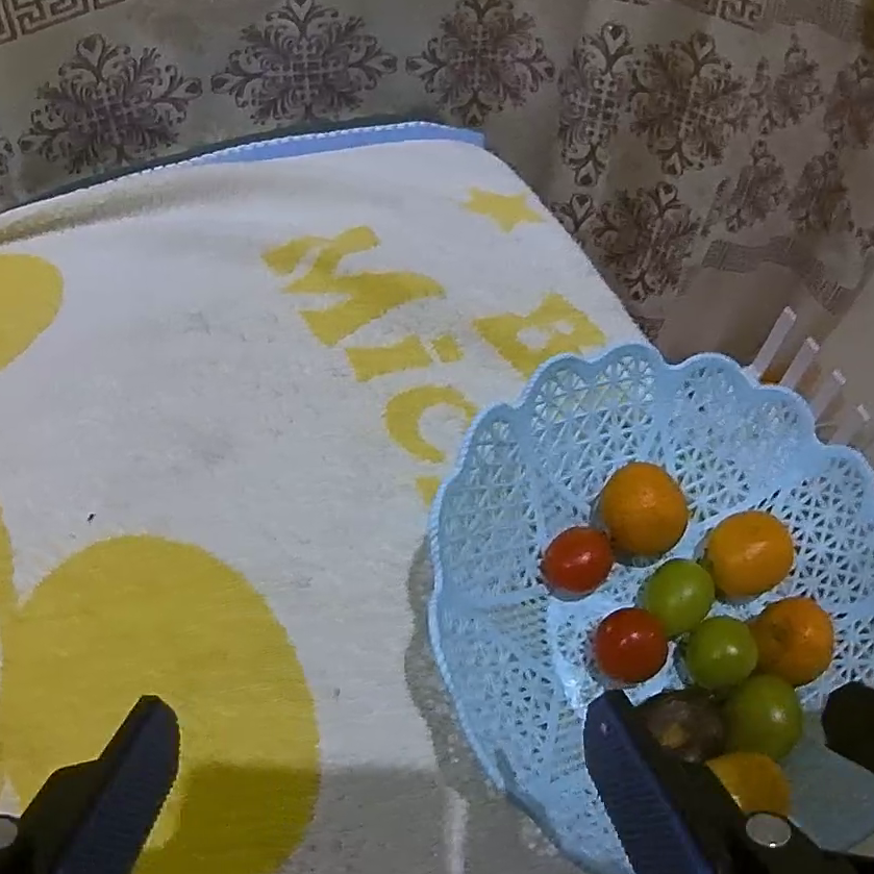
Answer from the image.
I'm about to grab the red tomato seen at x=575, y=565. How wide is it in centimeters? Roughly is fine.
3
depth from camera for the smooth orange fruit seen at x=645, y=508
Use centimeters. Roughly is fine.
23
